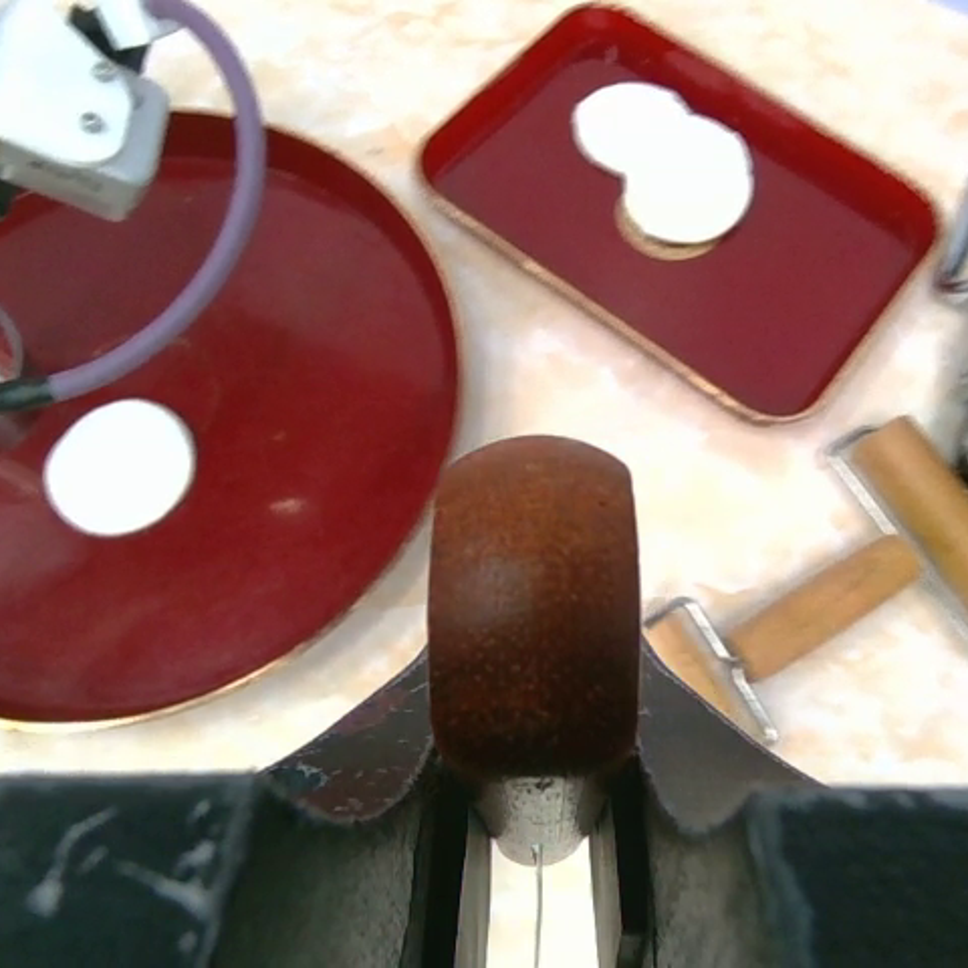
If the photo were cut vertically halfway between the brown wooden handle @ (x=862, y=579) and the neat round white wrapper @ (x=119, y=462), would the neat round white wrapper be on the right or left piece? left
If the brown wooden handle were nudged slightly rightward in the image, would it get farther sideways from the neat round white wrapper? yes
